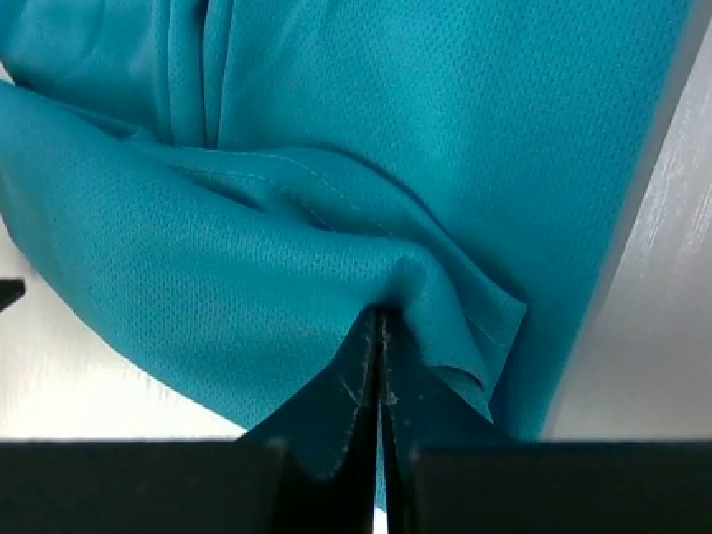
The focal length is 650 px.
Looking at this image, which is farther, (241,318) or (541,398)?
(241,318)

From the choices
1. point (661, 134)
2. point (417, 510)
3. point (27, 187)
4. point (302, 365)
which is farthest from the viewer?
point (27, 187)

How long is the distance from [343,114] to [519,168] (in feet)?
0.152

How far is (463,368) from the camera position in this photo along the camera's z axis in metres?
0.136

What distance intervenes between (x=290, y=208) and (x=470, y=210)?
4.6cm

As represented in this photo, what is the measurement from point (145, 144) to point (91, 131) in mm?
15

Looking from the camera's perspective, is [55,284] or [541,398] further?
[55,284]

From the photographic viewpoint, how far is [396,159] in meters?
0.148

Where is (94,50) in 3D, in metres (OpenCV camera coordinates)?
(-0.082, -0.068, 0.201)

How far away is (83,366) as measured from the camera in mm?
254

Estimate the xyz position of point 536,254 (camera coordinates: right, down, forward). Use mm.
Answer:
(38, -3, 134)

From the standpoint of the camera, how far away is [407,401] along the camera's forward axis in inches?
3.70

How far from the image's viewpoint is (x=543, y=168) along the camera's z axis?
12.9 cm

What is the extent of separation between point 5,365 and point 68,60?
0.507 feet

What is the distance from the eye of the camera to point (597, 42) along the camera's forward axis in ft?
0.385

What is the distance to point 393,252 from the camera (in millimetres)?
139

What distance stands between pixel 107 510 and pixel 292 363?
0.413 feet

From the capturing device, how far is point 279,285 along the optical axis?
0.504ft

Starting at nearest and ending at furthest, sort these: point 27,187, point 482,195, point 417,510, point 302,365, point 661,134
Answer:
point 417,510, point 661,134, point 482,195, point 302,365, point 27,187

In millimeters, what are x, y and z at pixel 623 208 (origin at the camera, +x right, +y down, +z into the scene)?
(52, -11, 121)

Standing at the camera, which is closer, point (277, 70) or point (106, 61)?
point (277, 70)

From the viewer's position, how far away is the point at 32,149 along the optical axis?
7.09 inches
